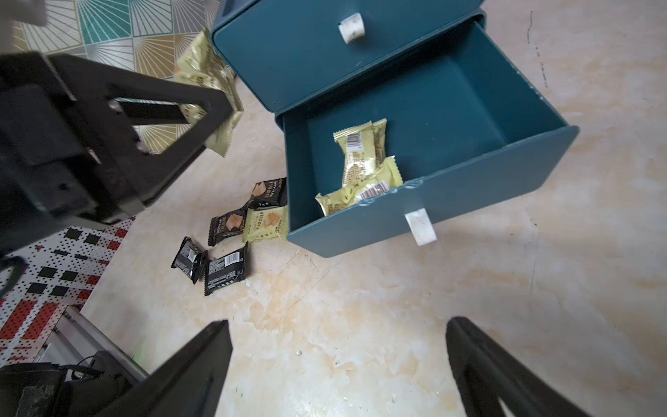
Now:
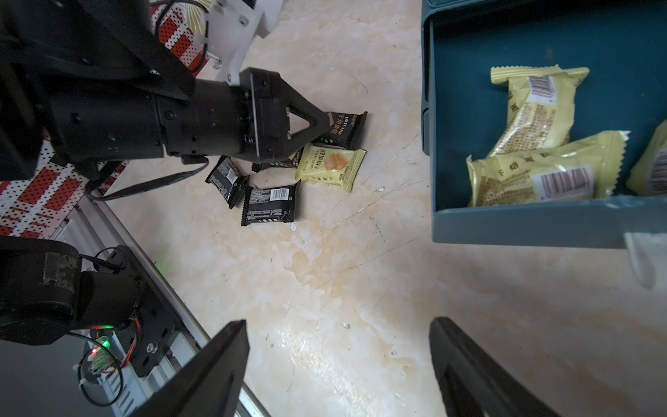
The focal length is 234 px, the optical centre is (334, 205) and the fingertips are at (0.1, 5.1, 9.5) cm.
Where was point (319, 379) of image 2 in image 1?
[283, 410]
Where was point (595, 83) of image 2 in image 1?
[398, 125]
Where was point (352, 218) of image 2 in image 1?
[292, 260]
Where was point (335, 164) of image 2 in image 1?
[271, 220]
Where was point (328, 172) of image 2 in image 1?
[267, 229]
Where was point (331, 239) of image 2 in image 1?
[278, 283]
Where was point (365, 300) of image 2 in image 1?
[310, 325]
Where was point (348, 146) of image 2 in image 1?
[279, 203]
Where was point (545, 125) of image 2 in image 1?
[361, 162]
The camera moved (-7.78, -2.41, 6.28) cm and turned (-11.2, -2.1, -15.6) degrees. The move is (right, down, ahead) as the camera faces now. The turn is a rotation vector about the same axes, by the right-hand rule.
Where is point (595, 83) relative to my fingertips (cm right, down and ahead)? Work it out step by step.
Same point in image 1: (398, 125)
Lens distortion: small
Without the rotation = (398, 125) rotated by (11.2, 2.1, 15.6) degrees = (441, 93)
Disparity in x = 441 - 595 = -154 px
Pixels from centre = 441 - 334 = 107 px
Depth = (focal length * move right - pixels from centre * move ahead) / disparity = (234 * (-7.78) - 107 * 6.28) / (-154) = (-1820.52 - 671.96) / (-154) = -2492.48 / (-154) = 16.2 cm
Right of the camera ≈ 18.1 cm
Down from the camera ≈ -7.9 cm
From the fingertips = (right, down, depth) - fingertips = (18.1, -7.9, 16.2) - (0.1, 5.1, 9.5) = (18.0, -13.0, 6.7) cm
Between the fingers? no
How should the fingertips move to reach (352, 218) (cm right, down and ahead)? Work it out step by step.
Same point in image 1: (292, 260)
Lens distortion: small
Without the rotation = (292, 260) rotated by (11.2, 2.1, 15.6) degrees = (295, 202)
Disparity in x = 295 - 352 = -57 px
Pixels from centre = 295 - 334 = -39 px
Depth = (focal length * move right - pixels from centre * move ahead) / disparity = (234 * (-7.78) - (-39) * 6.28) / (-57) = (-1820.52 - (-244.92)) / (-57) = -1575.6 / (-57) = 27.6 cm
Right of the camera = (x - centre x) * depth / focal length = (352 - 334) * 27.6 / 234 = 2.1 cm
Down from the camera = (y - centre y) * depth / focal length = (218 - 205) * 27.6 / 234 = 1.5 cm
From the fingertips = (right, down, depth) - fingertips = (2.1, 1.5, 27.6) - (0.1, 5.1, 9.5) = (2.0, -3.6, 18.1) cm
Between the fingers? no
